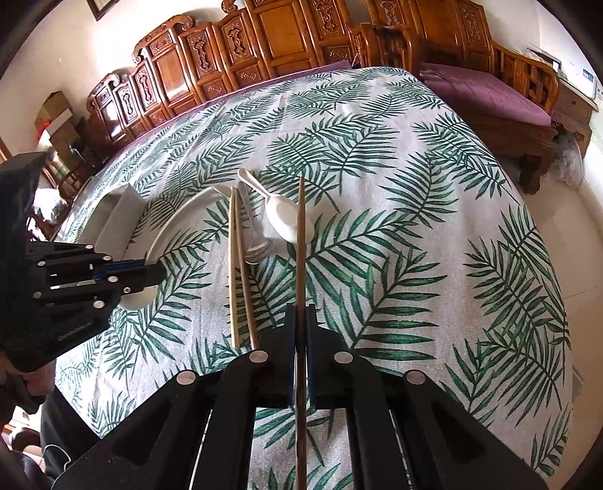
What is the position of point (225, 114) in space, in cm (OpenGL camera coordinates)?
(-17.9, 33.7, -46.4)

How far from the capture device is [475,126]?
50.4cm

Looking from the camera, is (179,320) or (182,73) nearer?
(179,320)

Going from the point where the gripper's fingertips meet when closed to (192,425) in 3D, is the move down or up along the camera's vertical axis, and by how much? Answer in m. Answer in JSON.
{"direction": "down", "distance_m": 0.016}

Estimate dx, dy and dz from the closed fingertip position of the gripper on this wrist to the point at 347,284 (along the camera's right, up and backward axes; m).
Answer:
(0.035, 0.014, -0.044)

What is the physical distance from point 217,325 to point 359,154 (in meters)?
0.24

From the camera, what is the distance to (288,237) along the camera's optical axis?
0.20 meters

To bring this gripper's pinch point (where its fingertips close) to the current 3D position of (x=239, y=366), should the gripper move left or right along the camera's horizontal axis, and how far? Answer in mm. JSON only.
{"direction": "left", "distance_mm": 22}

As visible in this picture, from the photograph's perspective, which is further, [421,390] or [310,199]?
[310,199]

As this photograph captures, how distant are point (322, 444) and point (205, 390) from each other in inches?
4.02

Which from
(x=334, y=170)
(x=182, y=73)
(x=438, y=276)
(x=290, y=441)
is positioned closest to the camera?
(x=290, y=441)

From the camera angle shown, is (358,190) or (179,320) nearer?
(179,320)

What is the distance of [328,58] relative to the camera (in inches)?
33.30

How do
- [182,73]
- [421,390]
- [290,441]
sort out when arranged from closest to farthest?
[421,390] < [290,441] < [182,73]

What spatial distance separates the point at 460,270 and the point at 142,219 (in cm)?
42.4

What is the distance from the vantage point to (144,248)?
0.890 ft

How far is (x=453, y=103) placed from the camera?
0.48 metres

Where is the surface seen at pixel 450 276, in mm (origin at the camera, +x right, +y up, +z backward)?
(116, -17, -152)

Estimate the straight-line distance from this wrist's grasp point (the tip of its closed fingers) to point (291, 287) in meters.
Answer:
0.06

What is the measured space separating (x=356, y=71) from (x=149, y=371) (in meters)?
0.71

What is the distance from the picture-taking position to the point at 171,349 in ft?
0.59

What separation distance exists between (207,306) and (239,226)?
0.09m

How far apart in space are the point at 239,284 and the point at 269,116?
339 millimetres

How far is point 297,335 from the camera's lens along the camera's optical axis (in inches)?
4.13

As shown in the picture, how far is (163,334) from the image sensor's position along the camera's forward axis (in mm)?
191

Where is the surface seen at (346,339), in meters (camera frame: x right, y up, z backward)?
(0.032, -0.059, -0.151)

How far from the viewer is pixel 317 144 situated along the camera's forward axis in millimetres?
283
